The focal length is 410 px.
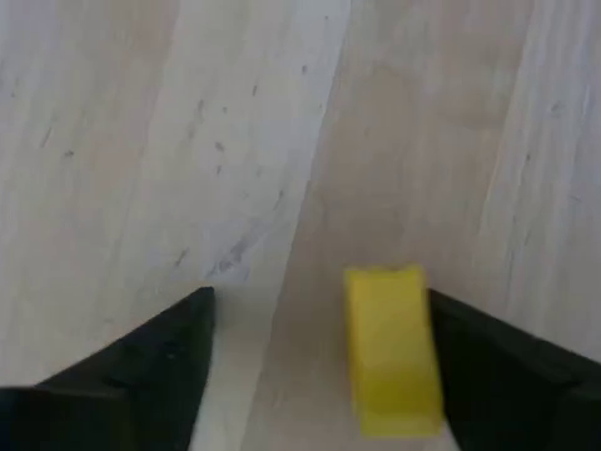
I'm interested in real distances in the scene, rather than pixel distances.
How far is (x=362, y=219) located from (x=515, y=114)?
47 mm

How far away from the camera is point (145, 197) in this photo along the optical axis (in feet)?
0.336

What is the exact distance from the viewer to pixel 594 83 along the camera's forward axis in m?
0.106

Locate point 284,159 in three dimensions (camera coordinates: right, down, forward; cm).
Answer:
(-0.4, -1.7, 10.4)

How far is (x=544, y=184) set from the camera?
0.106 meters

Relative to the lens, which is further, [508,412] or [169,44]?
[169,44]

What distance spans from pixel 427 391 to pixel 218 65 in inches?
3.55

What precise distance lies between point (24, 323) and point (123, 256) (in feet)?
0.106

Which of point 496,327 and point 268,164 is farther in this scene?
point 268,164

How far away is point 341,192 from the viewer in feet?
0.341

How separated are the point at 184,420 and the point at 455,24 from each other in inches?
4.44

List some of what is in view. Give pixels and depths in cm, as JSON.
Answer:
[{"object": "small yellow block", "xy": [390, 353], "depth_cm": 8.4}]

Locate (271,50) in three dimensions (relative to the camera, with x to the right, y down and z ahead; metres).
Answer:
(-0.008, -0.045, 0.103)

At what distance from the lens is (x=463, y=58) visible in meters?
0.105

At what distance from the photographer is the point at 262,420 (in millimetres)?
103

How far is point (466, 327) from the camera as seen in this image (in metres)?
0.083

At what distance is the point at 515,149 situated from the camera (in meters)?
0.105
